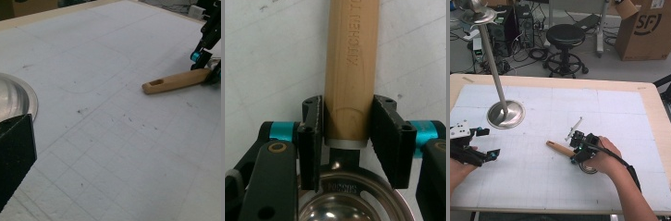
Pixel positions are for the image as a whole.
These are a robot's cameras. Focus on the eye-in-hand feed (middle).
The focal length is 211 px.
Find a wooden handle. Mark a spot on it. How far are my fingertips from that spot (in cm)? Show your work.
Where the fingertips would meet: pixel (341, 117), depth ≈ 11.2 cm
Wooden handle: pixel (351, 62), depth ≈ 8.4 cm
Forward = object depth − fingertip depth = 8.4 − 11.2 = -2.8 cm
Right of the fingertips ≈ 0.2 cm
Down from the fingertips ≈ -2.4 cm
Total distance = √(forward² + right² + down²) = √((-2.8)² + 0.2² + (-2.4)²) = 3.7 cm
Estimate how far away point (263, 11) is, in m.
0.110
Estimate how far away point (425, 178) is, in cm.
6.4
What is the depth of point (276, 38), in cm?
11.0
